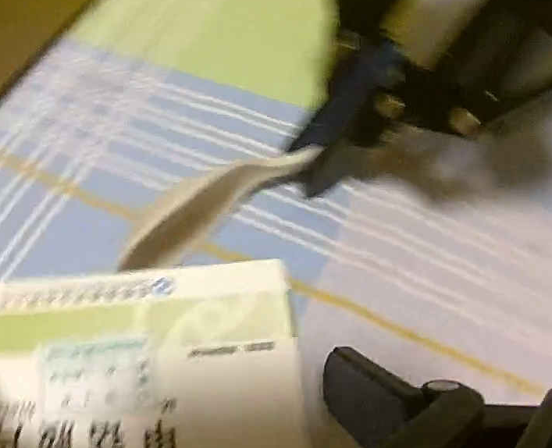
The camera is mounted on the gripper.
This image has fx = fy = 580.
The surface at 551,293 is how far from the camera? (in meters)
About 0.203 m from the camera.
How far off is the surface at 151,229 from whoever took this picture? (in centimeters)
Looks like 19.8 cm.
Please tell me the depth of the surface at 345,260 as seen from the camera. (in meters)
I'd say 0.205 m.
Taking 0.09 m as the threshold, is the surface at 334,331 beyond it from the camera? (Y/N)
Y
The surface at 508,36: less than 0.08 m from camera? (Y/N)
N
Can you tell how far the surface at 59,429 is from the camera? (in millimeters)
Estimated at 165 mm.
